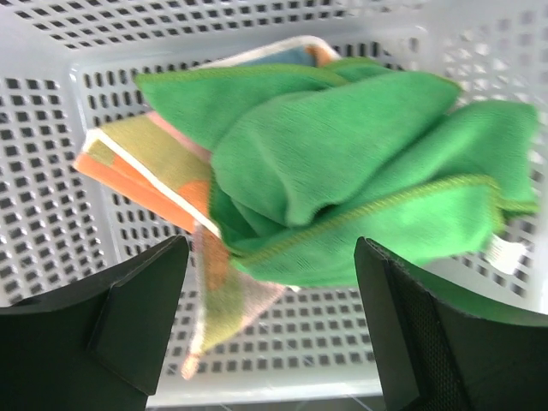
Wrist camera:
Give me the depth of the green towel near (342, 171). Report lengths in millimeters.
In this image, the depth of the green towel near (342, 171) is roughly 179 millimeters.
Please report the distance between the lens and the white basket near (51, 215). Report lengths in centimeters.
The range from the camera to the white basket near (51, 215) is 23.8 centimeters.
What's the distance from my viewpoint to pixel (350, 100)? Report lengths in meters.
Pixel (350, 100) has a depth from the camera of 0.182 meters.
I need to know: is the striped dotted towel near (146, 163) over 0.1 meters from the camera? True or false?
True
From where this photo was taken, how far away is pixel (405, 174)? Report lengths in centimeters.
Pixel (405, 174) lies at roughly 17.7 centimeters from the camera.
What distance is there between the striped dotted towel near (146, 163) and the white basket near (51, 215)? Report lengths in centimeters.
The real-world distance between the striped dotted towel near (146, 163) and the white basket near (51, 215) is approximately 7.8 centimeters.
